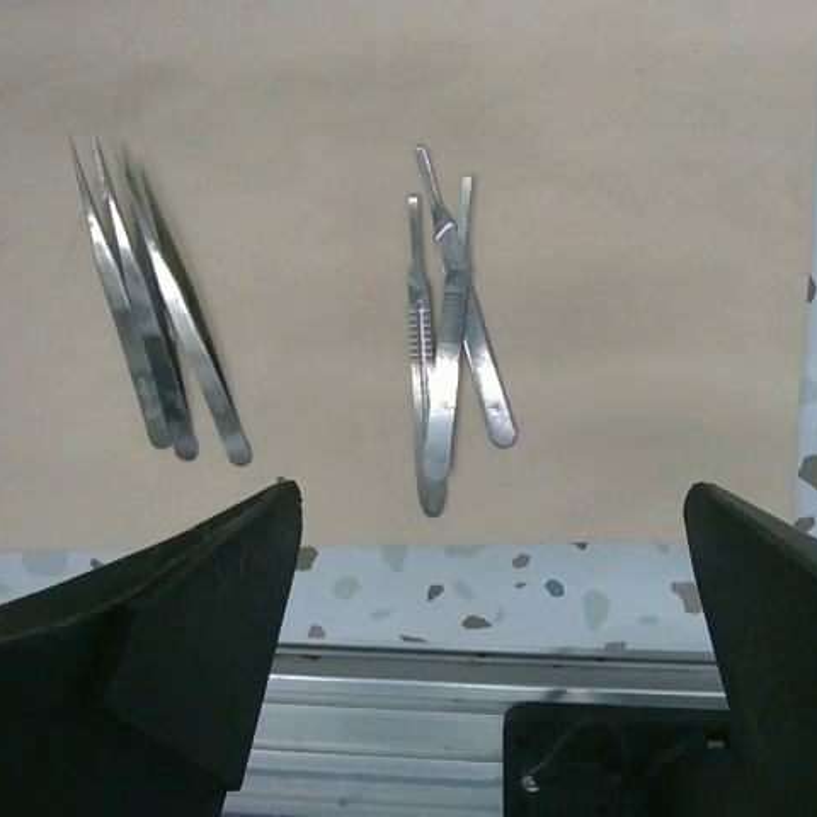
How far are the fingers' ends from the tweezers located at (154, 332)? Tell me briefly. About 7.9 inches.
